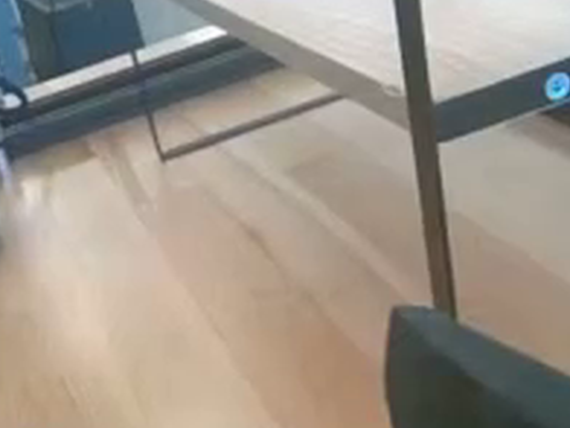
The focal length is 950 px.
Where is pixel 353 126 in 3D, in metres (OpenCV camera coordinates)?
(0.041, -0.058, 0.641)

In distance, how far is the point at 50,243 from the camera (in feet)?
1.887

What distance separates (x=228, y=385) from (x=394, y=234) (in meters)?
0.136

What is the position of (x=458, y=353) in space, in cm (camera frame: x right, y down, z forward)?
(1.6, 1.3, 9.4)

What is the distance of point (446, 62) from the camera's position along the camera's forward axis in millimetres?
266

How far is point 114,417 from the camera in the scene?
1.323ft

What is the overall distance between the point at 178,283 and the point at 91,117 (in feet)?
0.948

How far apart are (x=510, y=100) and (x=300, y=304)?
0.221m

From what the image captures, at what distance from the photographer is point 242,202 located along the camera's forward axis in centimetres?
57.0

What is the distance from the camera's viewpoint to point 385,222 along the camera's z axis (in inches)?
20.22

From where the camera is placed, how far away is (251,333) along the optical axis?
1.452ft

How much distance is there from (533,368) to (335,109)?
590 millimetres

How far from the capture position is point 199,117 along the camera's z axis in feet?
2.360

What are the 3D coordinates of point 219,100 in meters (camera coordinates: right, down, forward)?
(-0.055, -0.090, 0.751)

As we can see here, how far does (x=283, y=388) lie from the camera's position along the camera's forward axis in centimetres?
40.2

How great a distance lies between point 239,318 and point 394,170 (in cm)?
15.8

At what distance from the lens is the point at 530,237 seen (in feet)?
1.564
